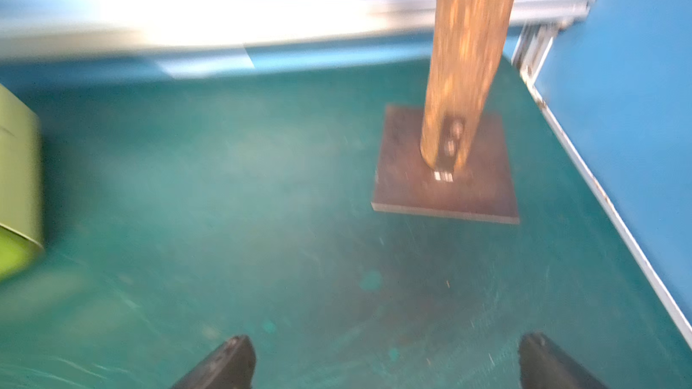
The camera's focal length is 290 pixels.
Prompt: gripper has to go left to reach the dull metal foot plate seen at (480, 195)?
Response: no

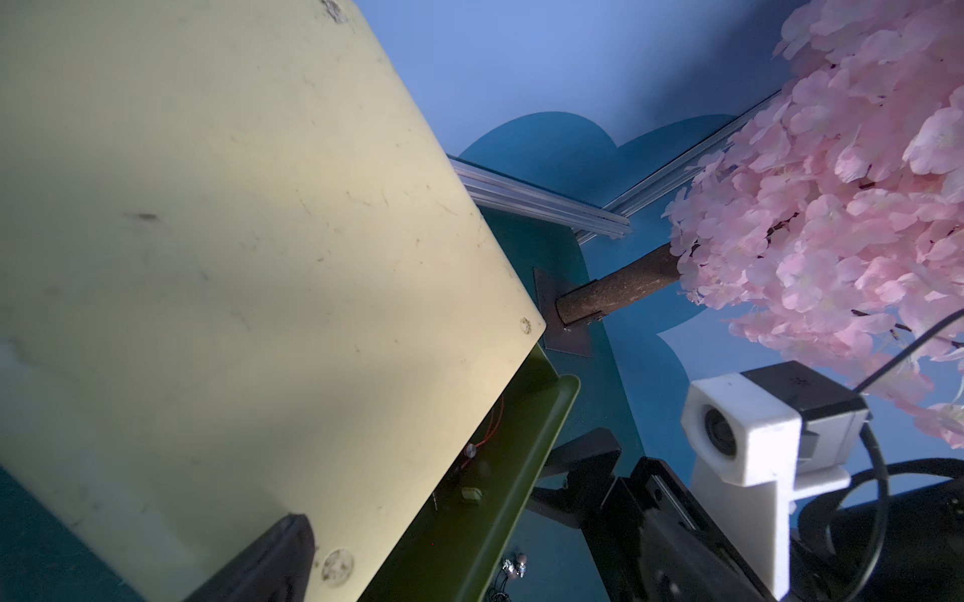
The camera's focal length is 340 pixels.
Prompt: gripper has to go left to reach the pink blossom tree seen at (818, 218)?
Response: no

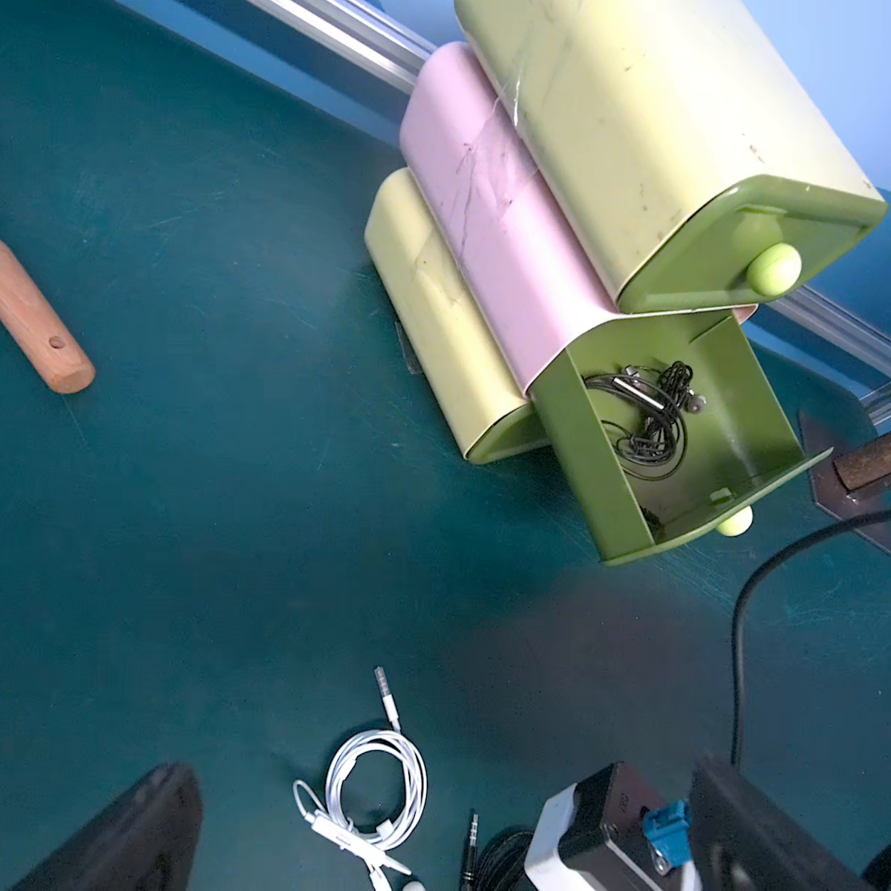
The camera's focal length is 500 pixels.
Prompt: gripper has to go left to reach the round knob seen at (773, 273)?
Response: no

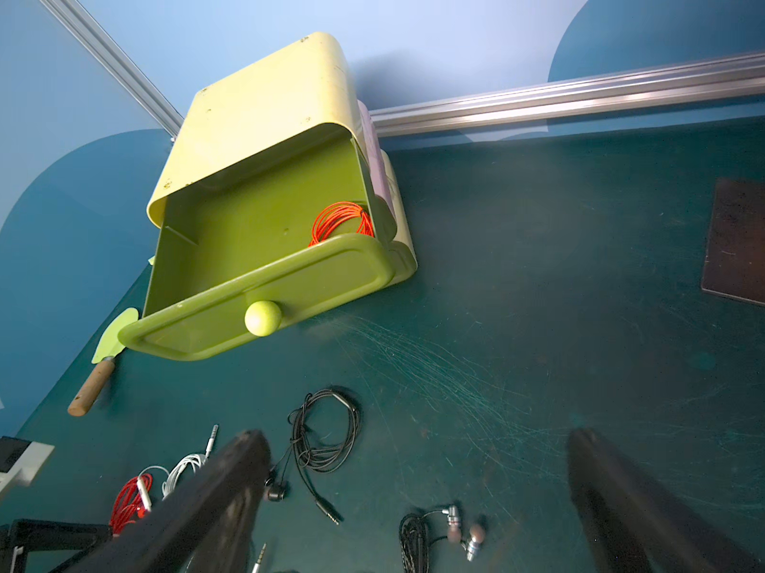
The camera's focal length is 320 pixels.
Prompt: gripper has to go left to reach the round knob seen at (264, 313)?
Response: yes

